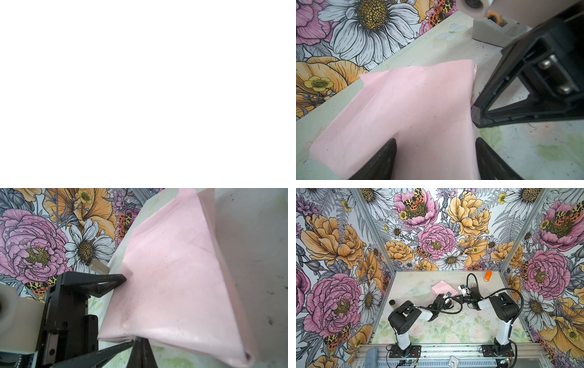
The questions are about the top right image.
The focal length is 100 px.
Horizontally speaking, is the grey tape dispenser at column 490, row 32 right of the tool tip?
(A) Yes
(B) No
A
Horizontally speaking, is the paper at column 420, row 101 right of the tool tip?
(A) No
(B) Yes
A
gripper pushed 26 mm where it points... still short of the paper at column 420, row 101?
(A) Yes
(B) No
A
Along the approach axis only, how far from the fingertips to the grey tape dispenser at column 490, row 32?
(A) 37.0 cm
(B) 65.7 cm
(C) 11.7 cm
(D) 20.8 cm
D
